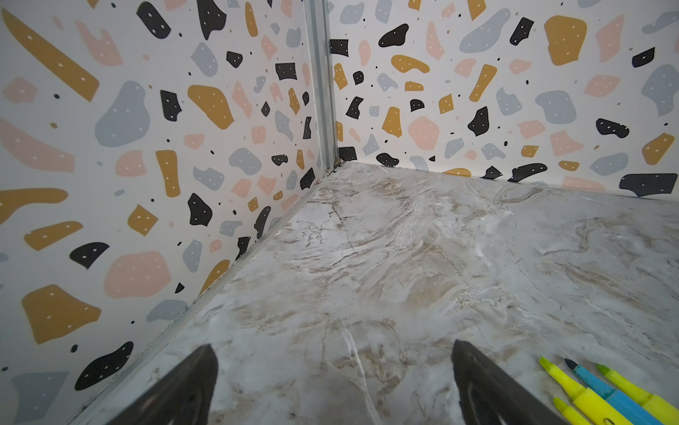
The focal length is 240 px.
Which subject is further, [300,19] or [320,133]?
[320,133]

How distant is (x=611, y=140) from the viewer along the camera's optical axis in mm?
356

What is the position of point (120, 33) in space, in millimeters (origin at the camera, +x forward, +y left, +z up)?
(217, 196, 161)

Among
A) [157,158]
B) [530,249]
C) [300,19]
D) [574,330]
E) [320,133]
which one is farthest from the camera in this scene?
[320,133]

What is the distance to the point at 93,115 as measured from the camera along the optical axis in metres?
0.210

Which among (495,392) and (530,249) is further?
(530,249)

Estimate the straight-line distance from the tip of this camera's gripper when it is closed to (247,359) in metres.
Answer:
0.154

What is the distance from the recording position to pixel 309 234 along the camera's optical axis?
0.340 metres

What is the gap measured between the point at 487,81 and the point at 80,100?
50.6cm

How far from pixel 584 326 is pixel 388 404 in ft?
0.608

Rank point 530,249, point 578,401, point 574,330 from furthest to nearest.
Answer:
point 530,249
point 574,330
point 578,401

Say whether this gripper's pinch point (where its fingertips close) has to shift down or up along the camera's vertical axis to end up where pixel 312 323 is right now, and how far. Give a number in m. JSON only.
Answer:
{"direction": "down", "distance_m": 0.040}

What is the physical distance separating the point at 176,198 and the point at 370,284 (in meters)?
0.245

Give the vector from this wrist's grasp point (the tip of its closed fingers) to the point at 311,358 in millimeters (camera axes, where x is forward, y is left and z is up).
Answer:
(113, 21, -59)

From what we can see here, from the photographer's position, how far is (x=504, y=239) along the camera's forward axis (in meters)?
0.300

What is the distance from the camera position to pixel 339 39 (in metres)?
0.441

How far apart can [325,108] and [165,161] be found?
1.057 feet

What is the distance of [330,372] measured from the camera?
0.647 ft

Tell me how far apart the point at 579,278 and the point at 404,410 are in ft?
0.744

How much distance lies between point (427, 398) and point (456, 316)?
77 millimetres

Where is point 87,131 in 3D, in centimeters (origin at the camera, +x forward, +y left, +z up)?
(20.9, 21.8, 7.5)

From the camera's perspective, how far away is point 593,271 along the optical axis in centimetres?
25.1

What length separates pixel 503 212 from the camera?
34.0 centimetres

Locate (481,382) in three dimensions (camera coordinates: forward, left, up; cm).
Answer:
(7.5, -4.6, -4.6)

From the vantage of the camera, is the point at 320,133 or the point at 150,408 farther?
the point at 320,133

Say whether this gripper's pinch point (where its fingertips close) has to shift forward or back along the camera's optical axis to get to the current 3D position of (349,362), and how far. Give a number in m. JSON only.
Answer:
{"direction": "forward", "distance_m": 0.108}

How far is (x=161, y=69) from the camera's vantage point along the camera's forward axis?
0.249 meters
